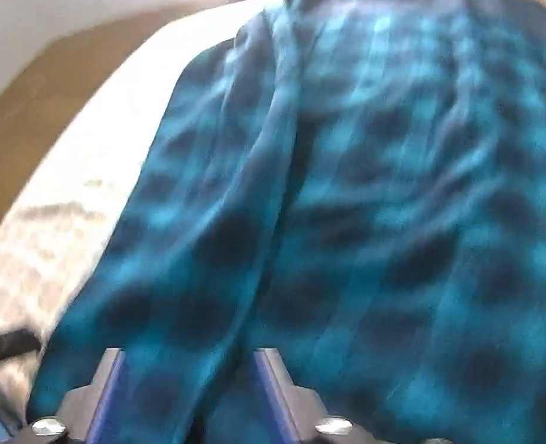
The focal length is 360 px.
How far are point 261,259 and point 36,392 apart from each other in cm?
19.0

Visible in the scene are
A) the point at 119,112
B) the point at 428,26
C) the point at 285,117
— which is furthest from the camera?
the point at 119,112

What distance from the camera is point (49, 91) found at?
4.793 ft

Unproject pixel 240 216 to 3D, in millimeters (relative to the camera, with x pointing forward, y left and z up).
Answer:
(218, 20, 4)

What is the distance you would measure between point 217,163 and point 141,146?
12.5 centimetres

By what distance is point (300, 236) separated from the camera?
0.686 feet

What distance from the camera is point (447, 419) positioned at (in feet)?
0.451

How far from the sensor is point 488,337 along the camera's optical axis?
155mm

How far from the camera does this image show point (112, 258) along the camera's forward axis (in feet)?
0.863

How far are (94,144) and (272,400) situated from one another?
418mm

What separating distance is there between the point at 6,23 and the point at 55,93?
0.917m

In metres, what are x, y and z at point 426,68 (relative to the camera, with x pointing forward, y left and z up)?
(0.286, -0.145, 0.139)

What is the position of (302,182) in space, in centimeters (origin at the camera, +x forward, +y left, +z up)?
(22.7, -1.9, 2.5)

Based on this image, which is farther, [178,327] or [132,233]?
[132,233]

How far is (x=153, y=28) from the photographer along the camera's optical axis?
146.5cm

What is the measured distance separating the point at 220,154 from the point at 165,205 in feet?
0.203

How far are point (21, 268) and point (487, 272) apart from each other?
0.417 meters

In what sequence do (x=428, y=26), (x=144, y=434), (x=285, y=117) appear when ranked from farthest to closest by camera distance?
(x=428, y=26)
(x=285, y=117)
(x=144, y=434)

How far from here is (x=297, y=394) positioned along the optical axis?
0.089 meters

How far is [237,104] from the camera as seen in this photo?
0.307m

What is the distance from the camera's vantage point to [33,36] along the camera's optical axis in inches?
69.76

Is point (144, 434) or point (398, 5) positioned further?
point (398, 5)
